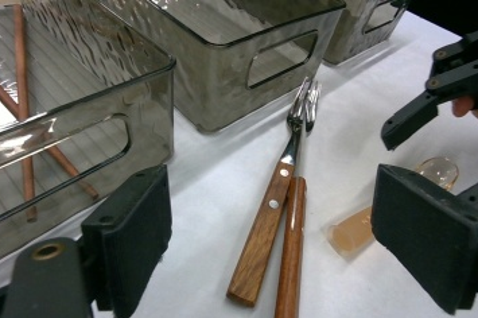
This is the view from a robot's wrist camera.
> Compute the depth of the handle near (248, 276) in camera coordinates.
around 6 inches
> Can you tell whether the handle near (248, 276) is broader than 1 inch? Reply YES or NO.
NO
